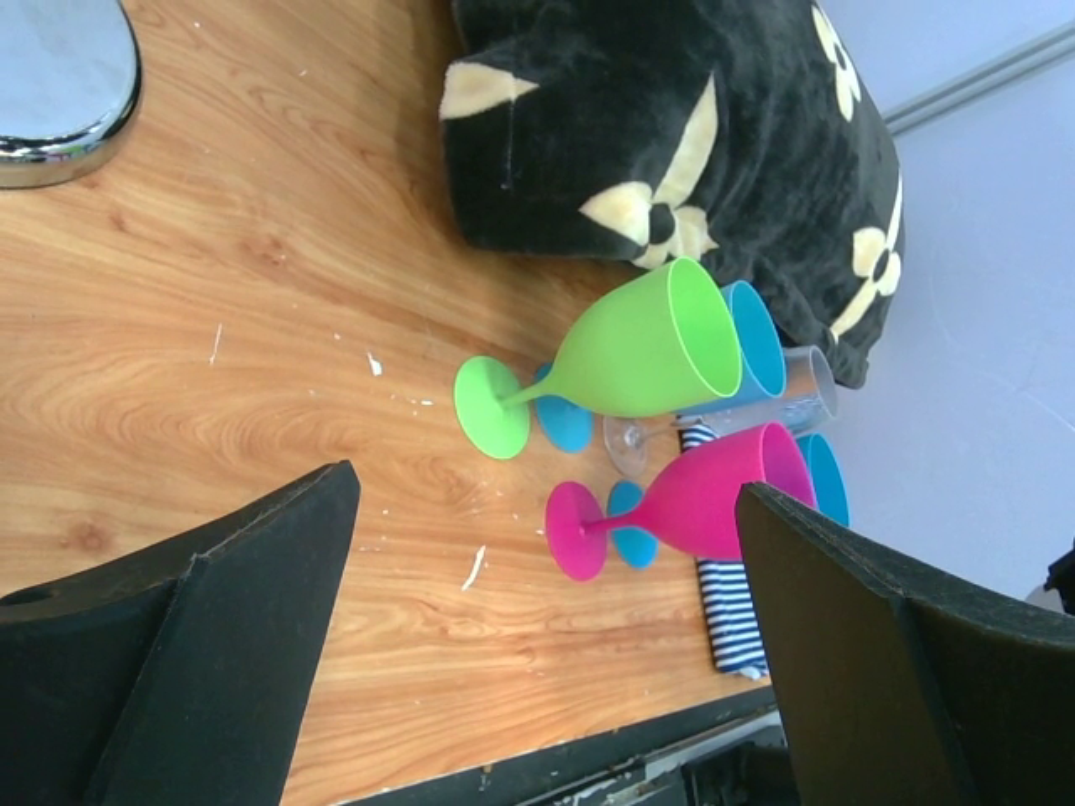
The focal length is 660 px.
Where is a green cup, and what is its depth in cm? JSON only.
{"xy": [650, 351], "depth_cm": 34.3}
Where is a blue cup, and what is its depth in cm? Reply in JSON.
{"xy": [760, 340], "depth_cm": 46.4}
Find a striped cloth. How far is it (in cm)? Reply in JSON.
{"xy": [726, 591], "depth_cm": 63.7}
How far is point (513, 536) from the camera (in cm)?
44.2
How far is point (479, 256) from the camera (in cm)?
49.8
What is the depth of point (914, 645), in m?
0.08
